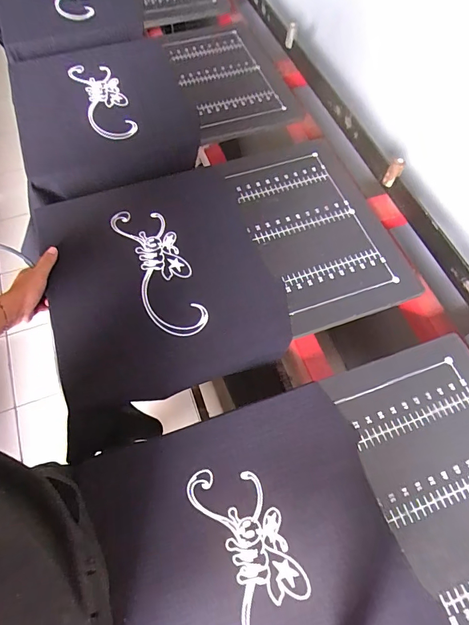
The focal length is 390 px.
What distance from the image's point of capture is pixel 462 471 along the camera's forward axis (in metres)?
0.532

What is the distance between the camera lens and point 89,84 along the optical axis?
93.7 cm

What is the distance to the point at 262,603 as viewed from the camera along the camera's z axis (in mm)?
466

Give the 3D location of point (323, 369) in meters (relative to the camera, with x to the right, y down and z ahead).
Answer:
(0.151, 0.096, 0.668)

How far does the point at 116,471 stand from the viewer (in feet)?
1.719

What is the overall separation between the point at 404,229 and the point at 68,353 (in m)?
0.672

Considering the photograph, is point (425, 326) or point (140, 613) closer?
point (140, 613)

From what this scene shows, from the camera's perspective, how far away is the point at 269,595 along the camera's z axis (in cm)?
46.2

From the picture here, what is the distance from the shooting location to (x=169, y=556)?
0.488 meters

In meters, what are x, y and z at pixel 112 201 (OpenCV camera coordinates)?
(-0.237, -0.217, 0.766)

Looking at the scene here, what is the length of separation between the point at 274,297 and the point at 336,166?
417 millimetres

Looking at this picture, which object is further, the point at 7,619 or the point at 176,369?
the point at 176,369

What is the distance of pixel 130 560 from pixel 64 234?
0.551 m

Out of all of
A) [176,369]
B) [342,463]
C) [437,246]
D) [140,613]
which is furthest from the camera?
[437,246]

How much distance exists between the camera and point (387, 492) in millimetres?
521

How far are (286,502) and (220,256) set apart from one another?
0.403 metres

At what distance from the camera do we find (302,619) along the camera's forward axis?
0.459m

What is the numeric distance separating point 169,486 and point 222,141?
71.9 cm

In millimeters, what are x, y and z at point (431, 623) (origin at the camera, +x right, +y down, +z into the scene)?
(229, 360, 457)

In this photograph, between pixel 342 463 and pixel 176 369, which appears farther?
pixel 176 369

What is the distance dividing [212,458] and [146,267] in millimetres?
339

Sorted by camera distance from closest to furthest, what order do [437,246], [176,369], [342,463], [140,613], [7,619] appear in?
[7,619] → [140,613] → [342,463] → [176,369] → [437,246]

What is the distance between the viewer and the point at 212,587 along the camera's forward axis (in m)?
0.472
